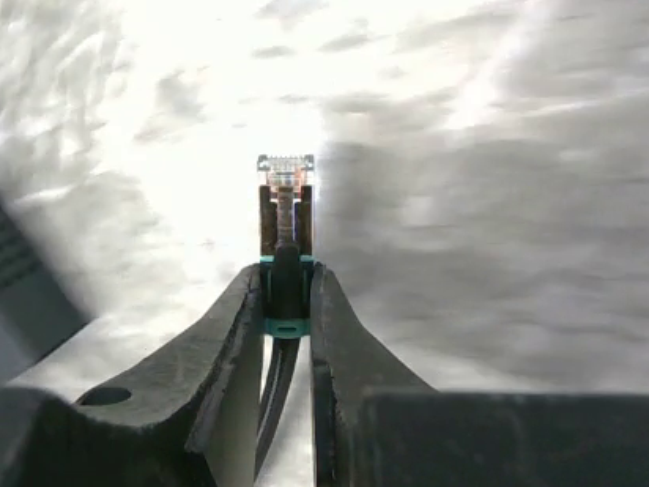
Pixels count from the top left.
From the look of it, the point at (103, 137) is 0.168 meters from the camera.
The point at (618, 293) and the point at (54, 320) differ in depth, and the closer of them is the point at (618, 293).
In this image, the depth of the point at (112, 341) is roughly 0.193 meters.
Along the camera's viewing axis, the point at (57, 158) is 0.175 meters out.
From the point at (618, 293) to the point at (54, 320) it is 0.154 meters.
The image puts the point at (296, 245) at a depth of 0.137 meters.
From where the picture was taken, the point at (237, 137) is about 0.157 meters away.
